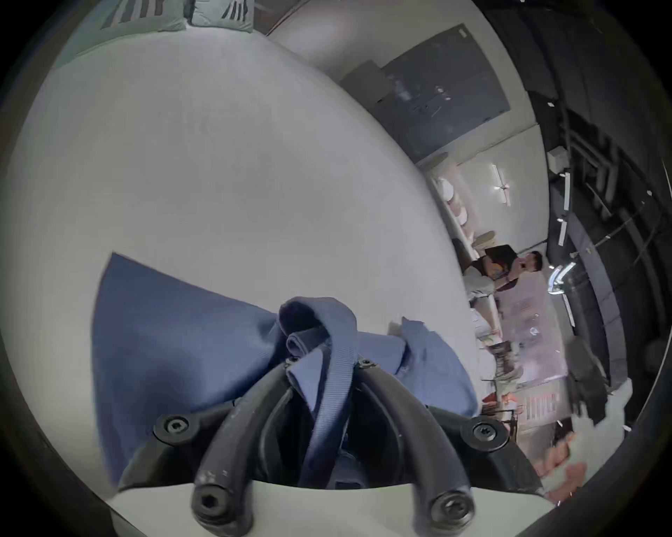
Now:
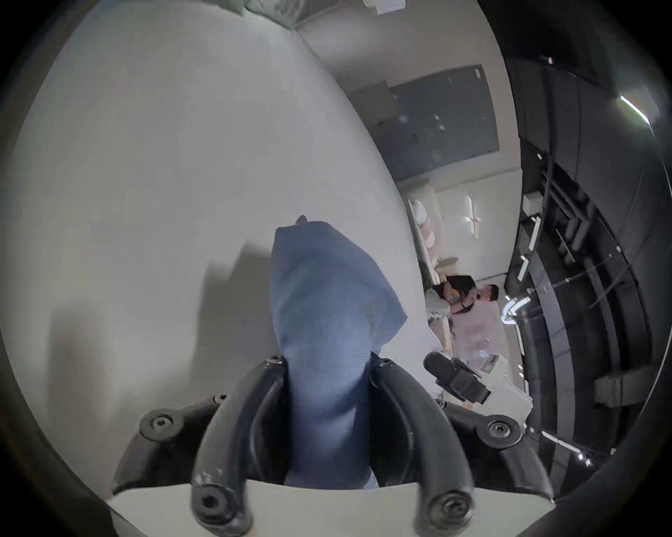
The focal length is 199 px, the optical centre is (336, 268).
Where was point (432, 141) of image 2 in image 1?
[440, 111]
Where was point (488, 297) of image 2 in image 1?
[533, 266]
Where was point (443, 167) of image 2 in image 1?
[458, 137]
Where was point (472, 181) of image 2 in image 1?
[492, 147]
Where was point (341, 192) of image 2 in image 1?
[298, 140]
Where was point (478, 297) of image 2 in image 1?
[523, 267]
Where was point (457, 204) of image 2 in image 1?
[482, 174]
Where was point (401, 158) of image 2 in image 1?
[413, 136]
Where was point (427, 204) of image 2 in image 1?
[451, 179]
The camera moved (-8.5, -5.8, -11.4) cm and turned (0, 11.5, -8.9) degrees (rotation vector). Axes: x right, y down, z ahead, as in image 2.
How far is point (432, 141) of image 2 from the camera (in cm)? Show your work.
Match in image 1: (440, 111)
Lens distortion: too large to triangulate
Depth ≈ 228.1 cm
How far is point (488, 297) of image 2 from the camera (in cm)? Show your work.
Match in image 1: (533, 266)
Lens distortion: too large to triangulate
Depth ≈ 161.4 cm
